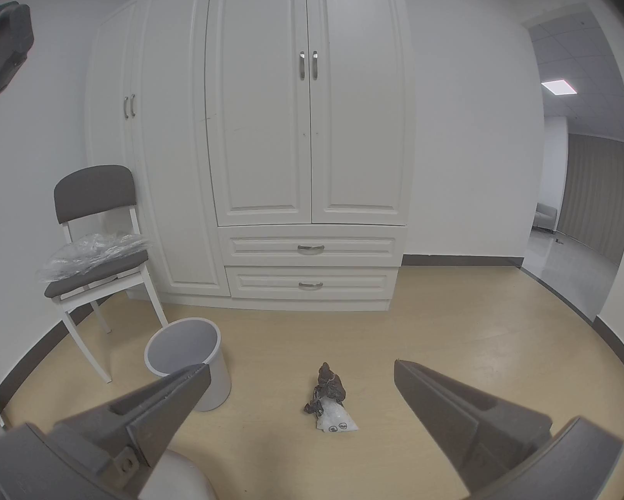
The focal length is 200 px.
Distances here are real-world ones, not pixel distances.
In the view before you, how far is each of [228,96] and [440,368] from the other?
1307 millimetres

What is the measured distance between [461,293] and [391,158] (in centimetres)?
98.2

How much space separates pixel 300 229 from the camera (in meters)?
0.798

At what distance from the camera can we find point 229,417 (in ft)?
1.495

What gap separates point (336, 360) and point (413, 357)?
0.314 m

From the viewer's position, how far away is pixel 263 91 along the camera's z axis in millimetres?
613

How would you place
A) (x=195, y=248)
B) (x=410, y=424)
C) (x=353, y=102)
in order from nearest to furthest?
(x=410, y=424) → (x=353, y=102) → (x=195, y=248)

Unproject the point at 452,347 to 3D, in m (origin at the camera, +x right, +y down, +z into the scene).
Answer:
(0.625, 0.410, 0.715)

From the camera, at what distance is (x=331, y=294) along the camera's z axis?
0.924m

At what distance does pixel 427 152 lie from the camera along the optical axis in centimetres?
119.5

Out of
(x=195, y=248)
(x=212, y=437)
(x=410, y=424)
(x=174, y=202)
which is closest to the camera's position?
(x=212, y=437)

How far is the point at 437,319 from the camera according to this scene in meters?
0.891

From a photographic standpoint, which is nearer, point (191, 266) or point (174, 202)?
point (174, 202)

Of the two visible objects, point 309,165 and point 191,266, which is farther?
point 191,266

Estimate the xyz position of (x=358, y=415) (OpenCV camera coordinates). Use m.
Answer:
(0.150, 0.495, 0.485)

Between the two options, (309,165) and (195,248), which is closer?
(309,165)

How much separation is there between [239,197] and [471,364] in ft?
3.817

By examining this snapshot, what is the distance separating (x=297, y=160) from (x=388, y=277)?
62.8 cm

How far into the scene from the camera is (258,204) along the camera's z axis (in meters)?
0.772

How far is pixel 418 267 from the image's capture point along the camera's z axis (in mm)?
1464

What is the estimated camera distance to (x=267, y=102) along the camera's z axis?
62.9cm

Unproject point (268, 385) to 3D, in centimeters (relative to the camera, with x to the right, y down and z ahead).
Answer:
(-14.2, 45.9, 58.1)

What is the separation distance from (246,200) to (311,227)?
0.919 feet
